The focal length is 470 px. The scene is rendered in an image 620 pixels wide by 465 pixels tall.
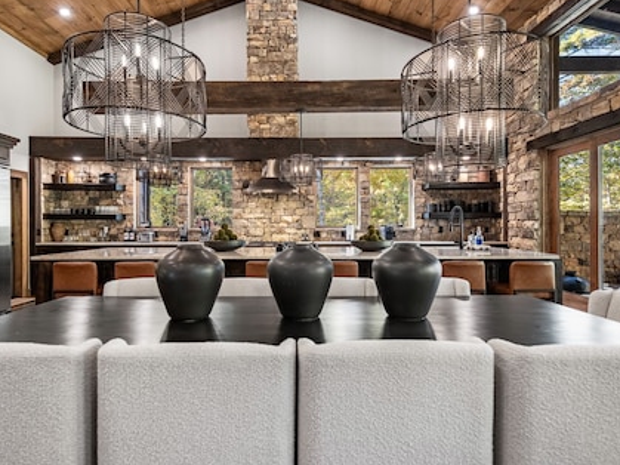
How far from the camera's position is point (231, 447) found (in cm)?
110

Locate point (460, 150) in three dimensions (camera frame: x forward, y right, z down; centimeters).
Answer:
(324, 104, -57)

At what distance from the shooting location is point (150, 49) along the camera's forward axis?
2.55 meters

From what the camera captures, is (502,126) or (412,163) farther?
(412,163)

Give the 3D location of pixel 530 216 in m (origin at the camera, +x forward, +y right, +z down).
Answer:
(6.57, 3.06, -0.22)

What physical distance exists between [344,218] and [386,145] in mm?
1550

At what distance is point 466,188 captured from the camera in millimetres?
8019

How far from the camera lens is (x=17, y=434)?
3.53 ft

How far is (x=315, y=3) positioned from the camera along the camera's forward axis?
799cm

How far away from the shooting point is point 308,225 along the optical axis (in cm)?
795

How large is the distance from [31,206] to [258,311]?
6.60m

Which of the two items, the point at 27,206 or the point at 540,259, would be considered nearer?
the point at 540,259

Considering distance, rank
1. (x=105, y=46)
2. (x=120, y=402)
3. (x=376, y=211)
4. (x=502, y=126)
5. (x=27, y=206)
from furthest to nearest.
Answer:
1. (x=376, y=211)
2. (x=27, y=206)
3. (x=502, y=126)
4. (x=105, y=46)
5. (x=120, y=402)

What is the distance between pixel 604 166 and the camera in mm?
5322

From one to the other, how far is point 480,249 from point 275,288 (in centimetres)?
403

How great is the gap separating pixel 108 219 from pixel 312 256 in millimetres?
6983

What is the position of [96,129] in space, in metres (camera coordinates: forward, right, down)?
(7.74, -3.61, -1.74)

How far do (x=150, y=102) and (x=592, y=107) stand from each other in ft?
15.9

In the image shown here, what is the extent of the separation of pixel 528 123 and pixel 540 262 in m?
2.81

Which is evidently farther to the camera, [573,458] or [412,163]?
[412,163]

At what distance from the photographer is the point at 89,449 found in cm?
114

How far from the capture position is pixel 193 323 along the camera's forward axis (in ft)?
5.85

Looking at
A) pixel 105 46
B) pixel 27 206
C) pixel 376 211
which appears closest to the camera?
pixel 105 46
